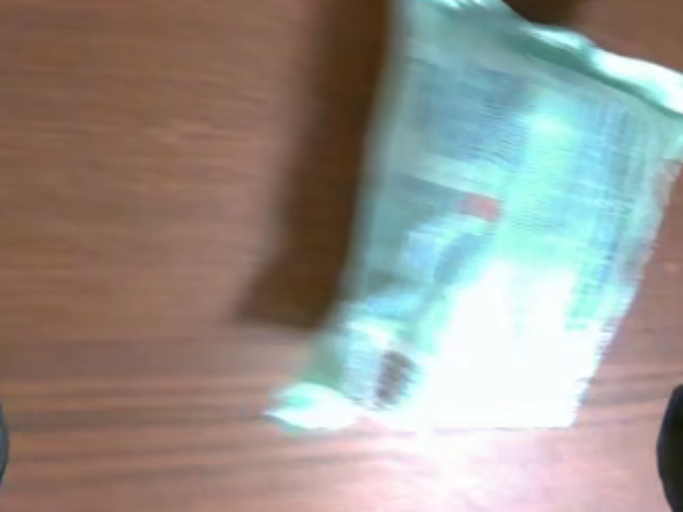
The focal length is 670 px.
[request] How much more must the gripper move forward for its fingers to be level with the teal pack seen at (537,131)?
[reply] approximately 3.2 inches
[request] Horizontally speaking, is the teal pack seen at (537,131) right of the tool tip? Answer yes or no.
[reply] yes
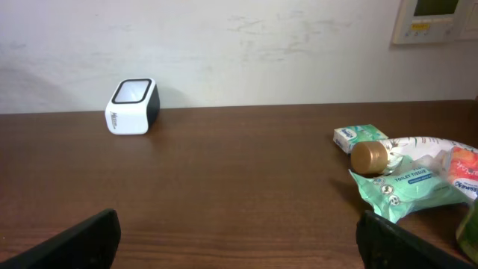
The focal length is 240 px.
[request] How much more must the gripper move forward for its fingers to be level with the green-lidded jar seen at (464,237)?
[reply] approximately 4.6 inches
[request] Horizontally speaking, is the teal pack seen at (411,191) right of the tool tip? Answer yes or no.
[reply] yes
